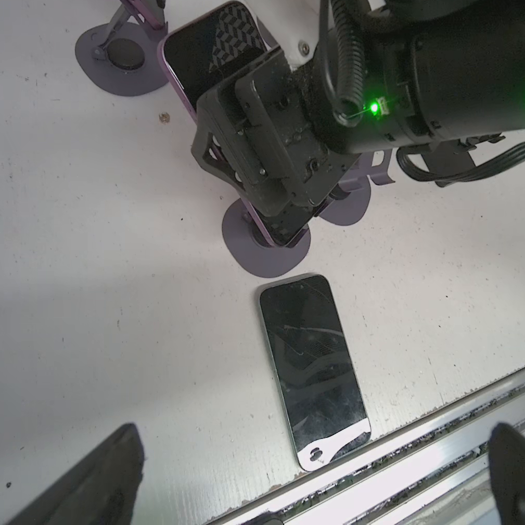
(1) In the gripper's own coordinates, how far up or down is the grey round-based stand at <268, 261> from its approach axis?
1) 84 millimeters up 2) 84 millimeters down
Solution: 2)
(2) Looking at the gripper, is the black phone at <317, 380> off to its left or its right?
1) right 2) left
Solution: 1)
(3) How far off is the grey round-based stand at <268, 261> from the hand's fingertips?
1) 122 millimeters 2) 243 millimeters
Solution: 2)
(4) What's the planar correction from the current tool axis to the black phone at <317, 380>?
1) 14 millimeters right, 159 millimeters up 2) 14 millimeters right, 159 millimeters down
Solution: 2)
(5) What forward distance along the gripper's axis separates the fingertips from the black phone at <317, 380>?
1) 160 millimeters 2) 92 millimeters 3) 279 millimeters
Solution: 1)
